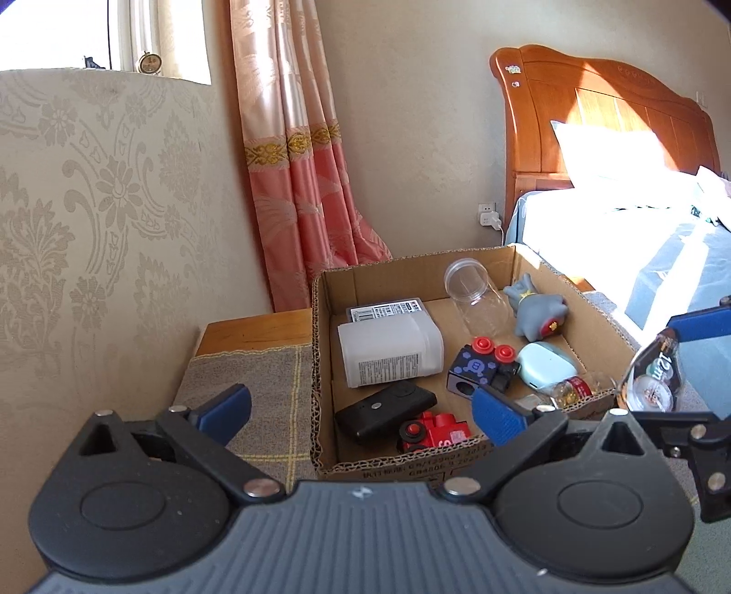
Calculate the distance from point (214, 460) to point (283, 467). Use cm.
20.8cm or so.
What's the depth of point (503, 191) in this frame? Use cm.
It's 137.7cm away.
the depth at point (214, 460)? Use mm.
About 68mm from the camera.
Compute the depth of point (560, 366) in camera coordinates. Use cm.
Maybe 25.3cm.
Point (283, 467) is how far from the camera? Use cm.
Depth: 25.1cm.
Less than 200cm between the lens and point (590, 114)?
yes
